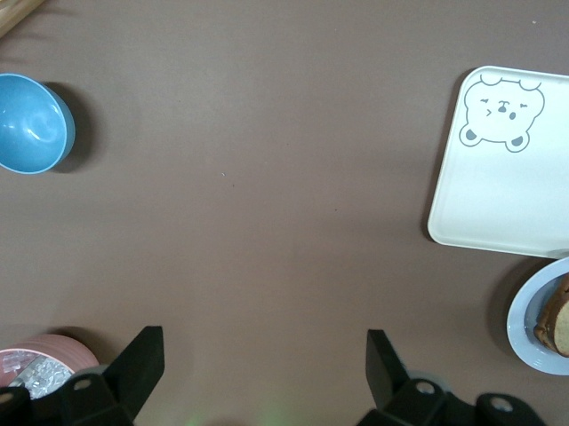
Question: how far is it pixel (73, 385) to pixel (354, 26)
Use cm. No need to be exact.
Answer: Approx. 51 centimetres

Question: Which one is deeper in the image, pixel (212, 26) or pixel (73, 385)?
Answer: Pixel (212, 26)

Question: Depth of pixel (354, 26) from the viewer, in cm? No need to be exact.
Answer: Approx. 48 centimetres

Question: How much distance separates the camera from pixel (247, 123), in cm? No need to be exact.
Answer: Approx. 51 centimetres

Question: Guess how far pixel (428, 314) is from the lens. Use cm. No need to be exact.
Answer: Approx. 59 centimetres

